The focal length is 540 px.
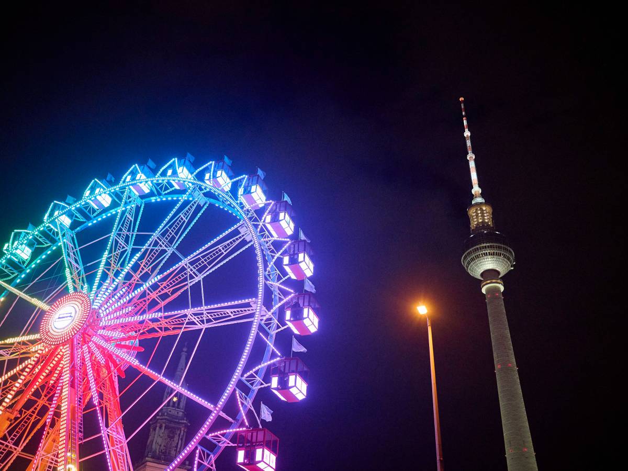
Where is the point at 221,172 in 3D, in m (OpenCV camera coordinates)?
(-4.63, -3.12, 27.12)

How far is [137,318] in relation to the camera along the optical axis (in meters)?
21.9

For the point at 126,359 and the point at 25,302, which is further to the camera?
the point at 25,302

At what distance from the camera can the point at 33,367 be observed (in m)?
21.6

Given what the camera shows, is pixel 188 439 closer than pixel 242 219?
No

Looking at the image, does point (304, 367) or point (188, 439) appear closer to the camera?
point (304, 367)

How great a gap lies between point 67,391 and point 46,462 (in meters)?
2.55

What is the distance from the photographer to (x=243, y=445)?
21.9 m

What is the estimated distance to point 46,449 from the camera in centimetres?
2061

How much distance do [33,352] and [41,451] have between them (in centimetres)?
416

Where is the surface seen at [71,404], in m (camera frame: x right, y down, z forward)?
(-8.72, 6.10, 19.61)

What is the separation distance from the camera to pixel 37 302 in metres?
23.2

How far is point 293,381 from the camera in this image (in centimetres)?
2336

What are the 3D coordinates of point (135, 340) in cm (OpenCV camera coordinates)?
(-806, 477, 2461)

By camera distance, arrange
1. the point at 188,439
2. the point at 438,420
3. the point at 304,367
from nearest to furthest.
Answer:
the point at 438,420 → the point at 304,367 → the point at 188,439

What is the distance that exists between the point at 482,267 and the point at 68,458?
50142mm

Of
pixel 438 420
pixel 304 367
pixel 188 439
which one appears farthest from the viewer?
pixel 188 439

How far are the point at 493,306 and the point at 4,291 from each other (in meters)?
45.0

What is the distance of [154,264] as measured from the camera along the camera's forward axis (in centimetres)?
2422

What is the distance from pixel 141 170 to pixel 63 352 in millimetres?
10231

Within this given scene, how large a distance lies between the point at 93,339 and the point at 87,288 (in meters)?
2.84

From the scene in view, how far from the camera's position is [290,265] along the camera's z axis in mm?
25984

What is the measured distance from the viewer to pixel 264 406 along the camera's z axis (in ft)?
79.9
